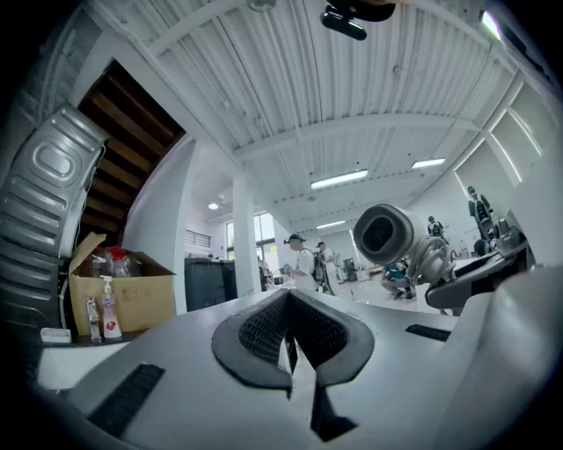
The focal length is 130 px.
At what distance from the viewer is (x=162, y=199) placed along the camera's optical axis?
1.15 m

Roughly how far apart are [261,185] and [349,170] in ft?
6.40

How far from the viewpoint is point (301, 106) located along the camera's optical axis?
1346 mm

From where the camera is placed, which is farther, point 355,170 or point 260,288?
point 355,170

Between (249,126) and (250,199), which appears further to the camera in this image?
(250,199)

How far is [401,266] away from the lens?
2017 mm

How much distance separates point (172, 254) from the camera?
867 mm

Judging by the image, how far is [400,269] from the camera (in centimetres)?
201.9

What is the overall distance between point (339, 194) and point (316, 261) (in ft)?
7.01

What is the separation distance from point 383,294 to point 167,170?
15.081 ft

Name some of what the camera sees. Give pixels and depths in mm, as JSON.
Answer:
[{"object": "hair dryer", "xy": [383, 234], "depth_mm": 138}]

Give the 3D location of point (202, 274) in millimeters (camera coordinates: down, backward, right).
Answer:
(523, -1185, -841)

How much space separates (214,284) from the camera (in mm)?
1283

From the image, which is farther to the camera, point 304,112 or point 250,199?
point 250,199

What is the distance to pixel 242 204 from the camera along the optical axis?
187.6 cm

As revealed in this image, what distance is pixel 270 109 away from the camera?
1353mm

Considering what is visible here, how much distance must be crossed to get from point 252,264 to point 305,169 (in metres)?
1.85

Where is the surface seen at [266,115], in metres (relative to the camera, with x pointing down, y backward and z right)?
(-1.381, -1.420, -0.245)
